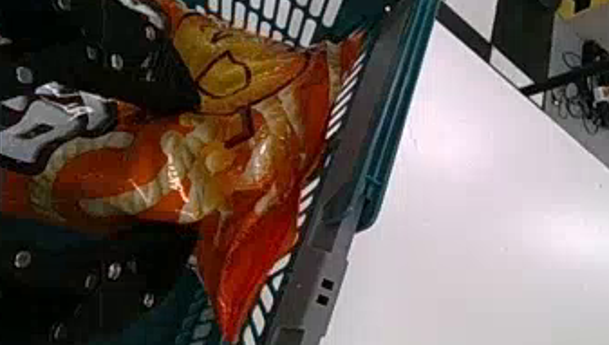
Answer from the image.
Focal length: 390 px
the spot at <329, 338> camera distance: 0.30 metres
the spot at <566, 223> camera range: 0.48 metres
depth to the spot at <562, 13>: 2.12 metres
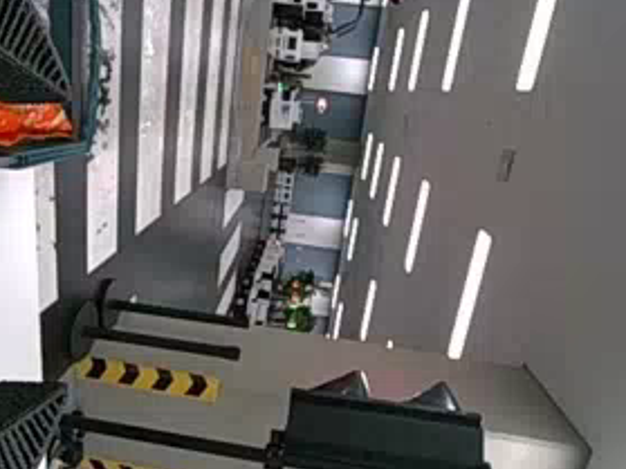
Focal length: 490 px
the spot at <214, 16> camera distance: 4.66 metres
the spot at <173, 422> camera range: 2.63 metres
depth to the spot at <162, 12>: 3.16 metres
